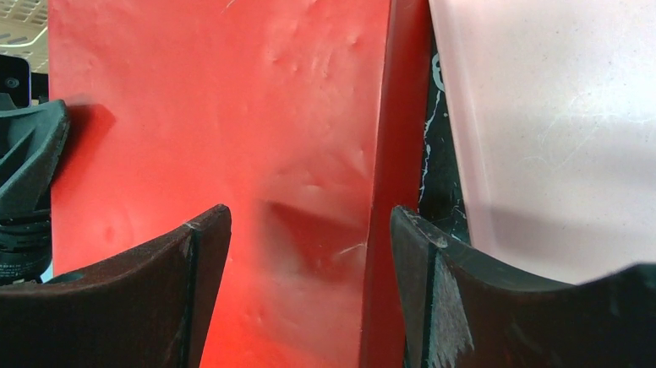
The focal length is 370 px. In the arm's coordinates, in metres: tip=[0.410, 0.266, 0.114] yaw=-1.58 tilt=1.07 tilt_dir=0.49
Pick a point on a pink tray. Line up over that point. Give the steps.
Pink tray: at (562, 32)
Spot straight below the gripper: (321, 210)
Error right in the picture ~ 0.077 m
Error up in the picture ~ 0.081 m
Picture right, in the arm's axes = (cos(yaw), sin(yaw)) = (cos(-1.58), sin(-1.58)) = (-0.009, -1.000)
Picture up, in the arm's axes = (-sin(yaw), cos(yaw)) = (1.000, -0.009)
Move = error right * picture right + error up * picture up = 0.077 * (-0.009, -1.000) + 0.081 * (1.000, -0.009) = (0.080, -0.078) m
Target = tip + move = (0.410, 0.266) + (0.080, -0.078) = (0.490, 0.188) m
Distance to move = sqrt(0.080**2 + (-0.078)**2) = 0.112 m
Lined up already (within 0.02 m)? 0.112 >= 0.02, so no
